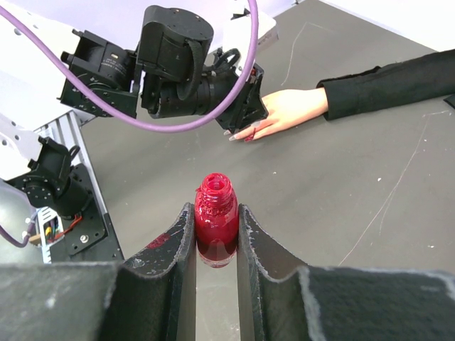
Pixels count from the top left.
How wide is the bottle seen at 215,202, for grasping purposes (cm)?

Roughly 2.0 centimeters.

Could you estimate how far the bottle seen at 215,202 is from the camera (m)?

0.117 meters.

